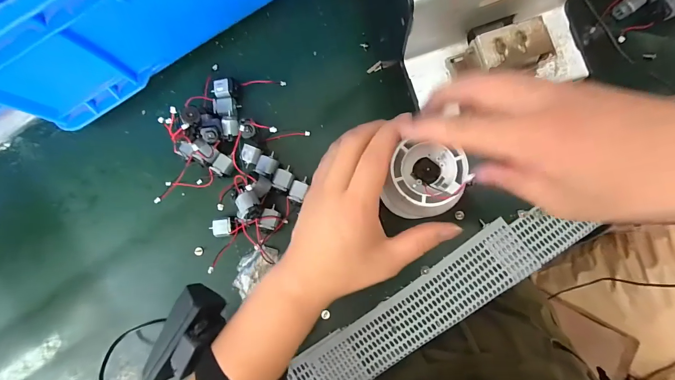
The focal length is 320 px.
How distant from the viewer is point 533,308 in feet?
1.291

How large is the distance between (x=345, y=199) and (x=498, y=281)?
0.602ft

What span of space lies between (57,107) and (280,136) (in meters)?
0.211

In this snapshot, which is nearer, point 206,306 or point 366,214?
point 366,214

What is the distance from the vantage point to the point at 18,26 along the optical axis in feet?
0.718

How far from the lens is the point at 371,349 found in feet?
0.975

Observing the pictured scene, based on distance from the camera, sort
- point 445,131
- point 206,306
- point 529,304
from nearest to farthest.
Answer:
point 445,131, point 206,306, point 529,304

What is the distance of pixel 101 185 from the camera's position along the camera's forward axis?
0.340 meters

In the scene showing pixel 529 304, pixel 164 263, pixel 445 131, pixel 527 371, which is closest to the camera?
pixel 445 131

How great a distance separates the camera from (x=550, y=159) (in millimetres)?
143

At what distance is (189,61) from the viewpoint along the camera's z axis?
34.3 cm

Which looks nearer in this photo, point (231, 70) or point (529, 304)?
point (231, 70)

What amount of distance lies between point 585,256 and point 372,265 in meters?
0.876

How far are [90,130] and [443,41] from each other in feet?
1.173

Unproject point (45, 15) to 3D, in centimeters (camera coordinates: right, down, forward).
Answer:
(-20.6, -12.3, 22.6)

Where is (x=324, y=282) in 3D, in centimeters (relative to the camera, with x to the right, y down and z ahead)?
(-0.9, 6.1, 21.1)

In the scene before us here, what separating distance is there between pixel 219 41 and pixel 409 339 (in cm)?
35.5

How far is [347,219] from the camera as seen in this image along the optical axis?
0.198 metres

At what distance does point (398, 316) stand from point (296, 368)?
10.8 cm

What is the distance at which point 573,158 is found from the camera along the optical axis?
136mm

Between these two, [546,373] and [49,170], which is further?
[49,170]

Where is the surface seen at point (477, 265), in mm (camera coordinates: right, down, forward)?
(130, 70, 296)

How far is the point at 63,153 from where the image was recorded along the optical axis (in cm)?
34.2
